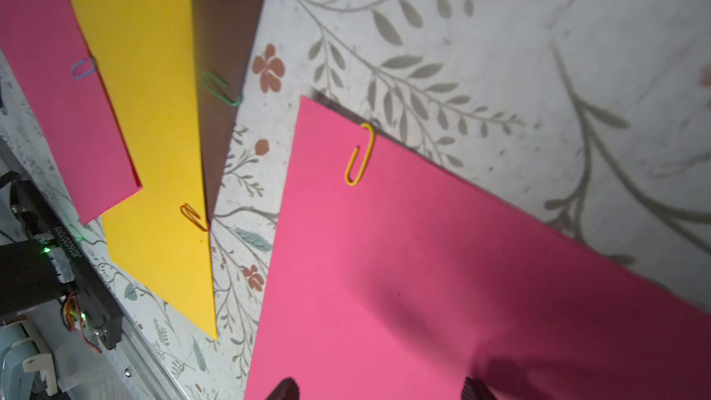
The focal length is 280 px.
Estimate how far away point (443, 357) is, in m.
0.105
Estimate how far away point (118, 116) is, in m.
0.173
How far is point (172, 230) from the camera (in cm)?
17.7
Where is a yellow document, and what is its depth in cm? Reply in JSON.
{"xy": [136, 29], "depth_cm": 14.1}
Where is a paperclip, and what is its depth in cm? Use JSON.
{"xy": [188, 211], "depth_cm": 16.1}
